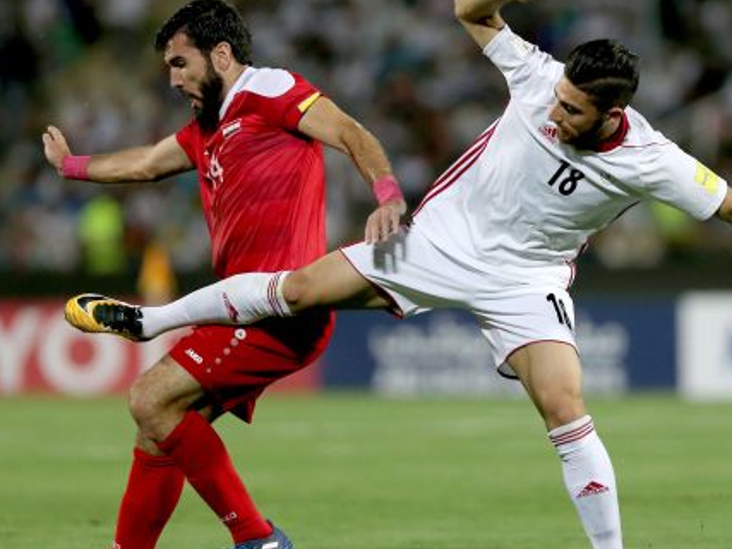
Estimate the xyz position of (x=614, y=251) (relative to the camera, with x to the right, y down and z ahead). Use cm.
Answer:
(261, -24, 4474)

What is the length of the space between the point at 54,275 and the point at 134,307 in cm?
2791

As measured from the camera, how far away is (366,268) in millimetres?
16188

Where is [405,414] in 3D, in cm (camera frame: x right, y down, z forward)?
(36, 129, 3938)

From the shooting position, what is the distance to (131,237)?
1873 inches

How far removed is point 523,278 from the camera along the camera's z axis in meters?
16.1

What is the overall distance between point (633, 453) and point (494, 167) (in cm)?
1487

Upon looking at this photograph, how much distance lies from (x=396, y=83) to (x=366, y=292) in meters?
34.0

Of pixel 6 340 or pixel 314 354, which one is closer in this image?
pixel 314 354

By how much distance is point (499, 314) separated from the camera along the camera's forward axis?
16.0m

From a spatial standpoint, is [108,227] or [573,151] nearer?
[573,151]

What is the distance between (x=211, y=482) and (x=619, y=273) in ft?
91.1

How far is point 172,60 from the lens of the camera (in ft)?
54.1

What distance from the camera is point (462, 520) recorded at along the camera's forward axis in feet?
75.1

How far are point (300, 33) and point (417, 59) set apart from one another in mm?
2087

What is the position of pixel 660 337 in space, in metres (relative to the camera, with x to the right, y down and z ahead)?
(2.98, 0.63, 43.03)

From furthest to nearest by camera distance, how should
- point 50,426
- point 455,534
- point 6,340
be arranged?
point 6,340 > point 50,426 > point 455,534

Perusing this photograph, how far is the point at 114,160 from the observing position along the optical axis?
17.5 metres

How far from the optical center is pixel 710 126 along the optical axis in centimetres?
4603

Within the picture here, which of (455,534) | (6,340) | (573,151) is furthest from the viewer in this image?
(6,340)

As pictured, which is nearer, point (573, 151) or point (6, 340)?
point (573, 151)

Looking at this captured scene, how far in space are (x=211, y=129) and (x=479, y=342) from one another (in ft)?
86.3

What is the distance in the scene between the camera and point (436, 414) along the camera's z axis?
39322mm
